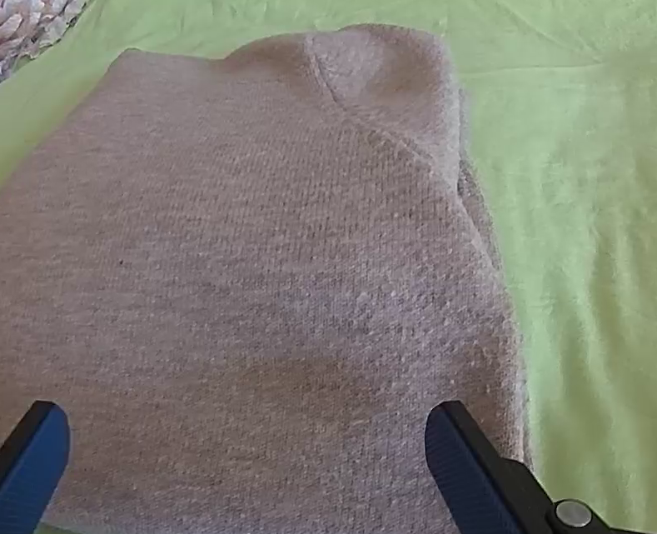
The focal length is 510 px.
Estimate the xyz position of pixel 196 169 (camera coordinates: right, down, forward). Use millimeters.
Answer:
(-48, -36, 183)

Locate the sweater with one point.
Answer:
(235, 301)

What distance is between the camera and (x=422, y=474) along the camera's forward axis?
0.436ft

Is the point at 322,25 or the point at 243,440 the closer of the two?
the point at 243,440

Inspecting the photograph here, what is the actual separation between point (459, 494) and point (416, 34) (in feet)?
0.80

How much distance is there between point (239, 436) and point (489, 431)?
7.0 centimetres

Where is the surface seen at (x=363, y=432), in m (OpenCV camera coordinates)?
(0.011, 0.046, 0.139)

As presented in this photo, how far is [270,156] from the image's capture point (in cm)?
18.5

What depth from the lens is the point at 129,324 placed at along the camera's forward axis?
6.06 inches

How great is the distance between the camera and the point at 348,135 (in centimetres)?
19.1

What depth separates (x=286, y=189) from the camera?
17.1 cm

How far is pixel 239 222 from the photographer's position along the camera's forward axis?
165 mm

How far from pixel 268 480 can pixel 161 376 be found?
0.148 ft

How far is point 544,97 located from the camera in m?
0.31

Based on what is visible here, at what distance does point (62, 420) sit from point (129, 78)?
236 mm

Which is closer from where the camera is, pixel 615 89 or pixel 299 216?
pixel 299 216

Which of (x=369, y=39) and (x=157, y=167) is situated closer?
(x=157, y=167)

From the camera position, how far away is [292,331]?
149mm
